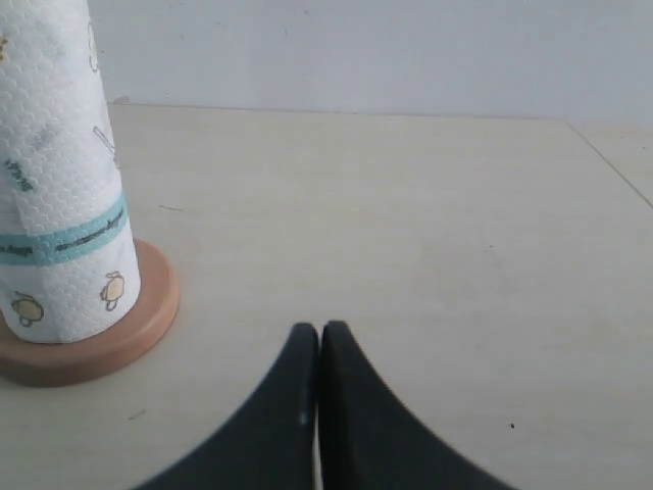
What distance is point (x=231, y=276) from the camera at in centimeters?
~39.1 cm

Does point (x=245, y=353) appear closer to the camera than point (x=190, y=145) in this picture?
yes

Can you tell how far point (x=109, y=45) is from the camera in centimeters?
~61.3 cm

